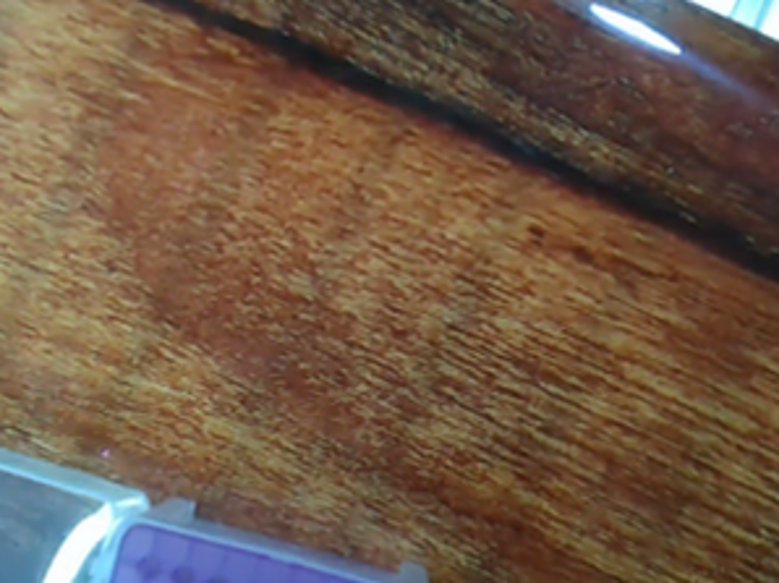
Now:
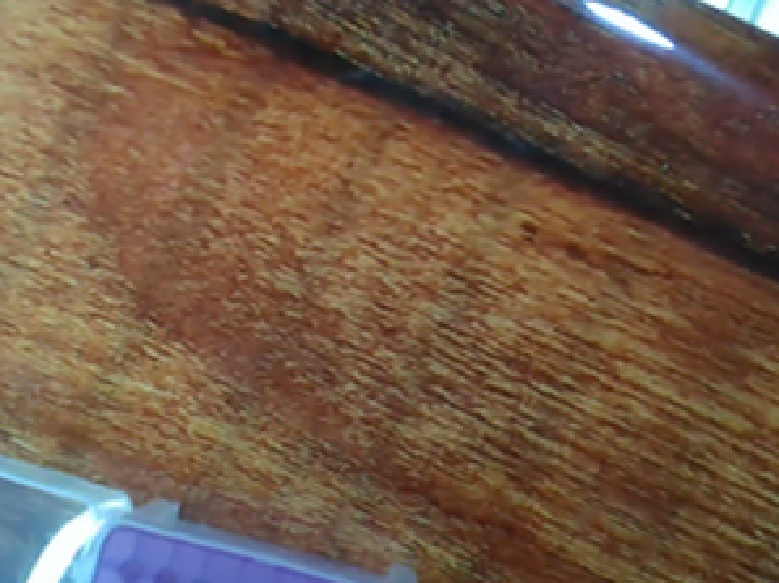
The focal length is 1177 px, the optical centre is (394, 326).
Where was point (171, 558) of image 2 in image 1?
[188, 555]
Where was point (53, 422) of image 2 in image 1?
[72, 422]
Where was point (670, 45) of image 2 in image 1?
[676, 51]
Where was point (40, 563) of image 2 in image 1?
[57, 560]
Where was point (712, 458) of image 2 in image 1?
[717, 458]
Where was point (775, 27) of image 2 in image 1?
[778, 33]
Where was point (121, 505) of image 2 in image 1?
[138, 504]
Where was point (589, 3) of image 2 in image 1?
[596, 10]
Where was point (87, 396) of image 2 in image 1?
[105, 396]
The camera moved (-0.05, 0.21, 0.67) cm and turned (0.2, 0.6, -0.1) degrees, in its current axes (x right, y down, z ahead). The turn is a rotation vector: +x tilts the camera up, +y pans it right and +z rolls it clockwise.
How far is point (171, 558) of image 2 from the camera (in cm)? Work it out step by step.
In image 1: (188, 555)
Lens distortion: small
Corrected for the turn = (188, 555) rotated by (-0.2, -0.6, 0.1) degrees = (175, 559)
Disparity in x = 175 - 171 = 4 px, too small to triangulate
Depth by eye ≈ 29.2 cm
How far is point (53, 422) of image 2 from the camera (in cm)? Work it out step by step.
In image 1: (72, 422)
Lens distortion: small
Corrected for the turn = (72, 422) rotated by (-0.2, -0.6, 0.1) degrees = (58, 426)
Disparity in x = 58 - 53 = 5 px, too small to triangulate
Depth by eye ≈ 33.9 cm
